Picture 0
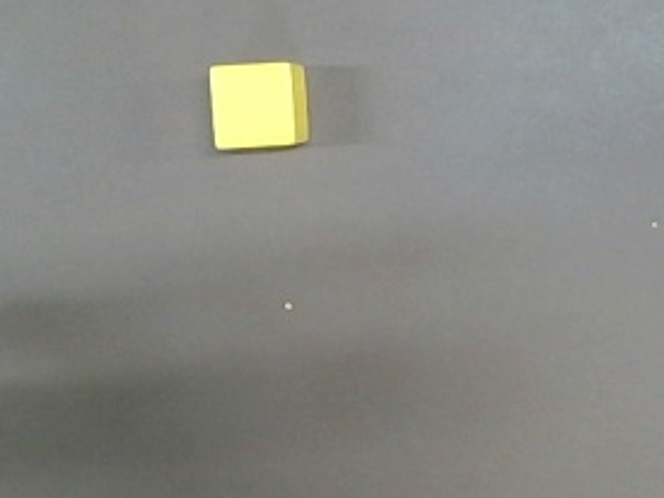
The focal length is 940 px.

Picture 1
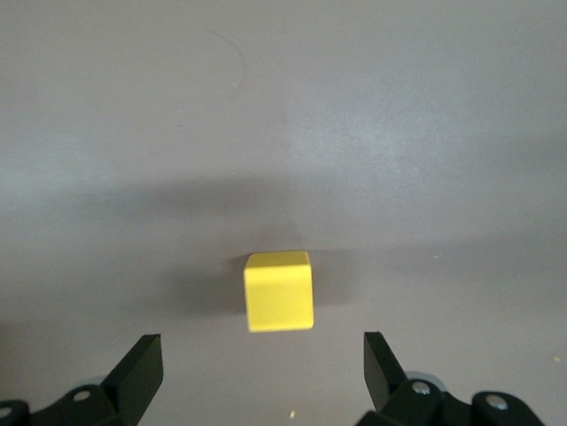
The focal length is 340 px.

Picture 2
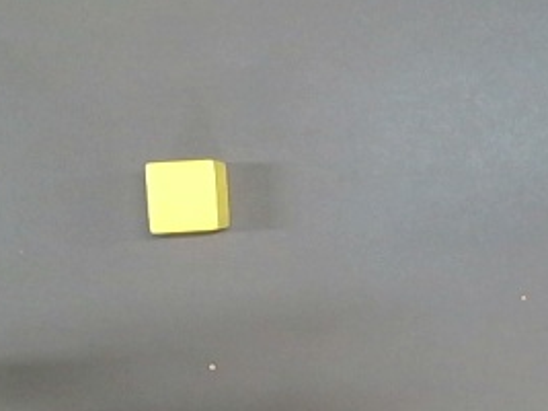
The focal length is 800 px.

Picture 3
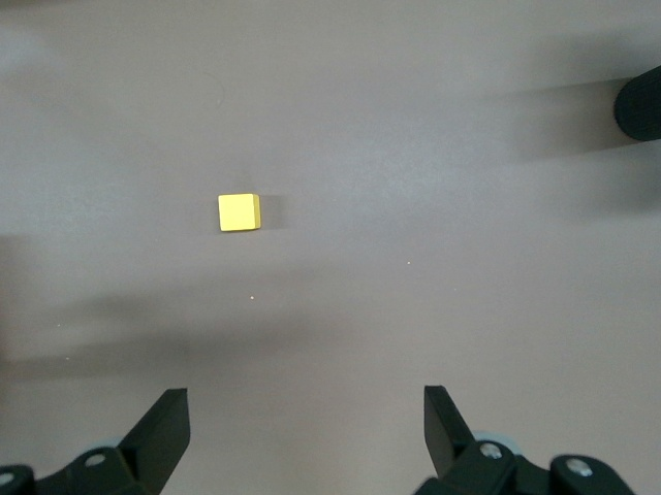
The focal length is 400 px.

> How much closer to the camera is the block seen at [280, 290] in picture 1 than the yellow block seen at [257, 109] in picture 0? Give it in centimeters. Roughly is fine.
31 cm
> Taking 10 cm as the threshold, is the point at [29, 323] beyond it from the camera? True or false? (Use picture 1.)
true
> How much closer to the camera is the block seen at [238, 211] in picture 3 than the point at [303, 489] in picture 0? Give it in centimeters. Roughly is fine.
9 cm
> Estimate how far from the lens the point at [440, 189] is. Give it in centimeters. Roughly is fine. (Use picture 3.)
~60 cm
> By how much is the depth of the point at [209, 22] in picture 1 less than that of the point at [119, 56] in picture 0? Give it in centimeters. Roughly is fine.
35 cm
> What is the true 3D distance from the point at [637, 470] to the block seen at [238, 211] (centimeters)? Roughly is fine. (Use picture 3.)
~74 cm
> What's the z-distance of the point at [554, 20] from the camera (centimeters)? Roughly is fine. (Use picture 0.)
~58 cm
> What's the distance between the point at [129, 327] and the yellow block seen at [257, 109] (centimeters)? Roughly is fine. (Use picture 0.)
~18 cm
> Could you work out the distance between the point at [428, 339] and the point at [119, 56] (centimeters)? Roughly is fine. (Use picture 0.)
~27 cm
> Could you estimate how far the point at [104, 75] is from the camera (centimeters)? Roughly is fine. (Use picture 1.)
~28 cm
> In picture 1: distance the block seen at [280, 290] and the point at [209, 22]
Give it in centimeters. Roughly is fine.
~22 cm
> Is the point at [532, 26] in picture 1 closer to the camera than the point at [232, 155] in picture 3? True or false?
true
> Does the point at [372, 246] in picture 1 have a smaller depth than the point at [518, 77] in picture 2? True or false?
true
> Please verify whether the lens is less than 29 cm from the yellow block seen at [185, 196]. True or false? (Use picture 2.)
false
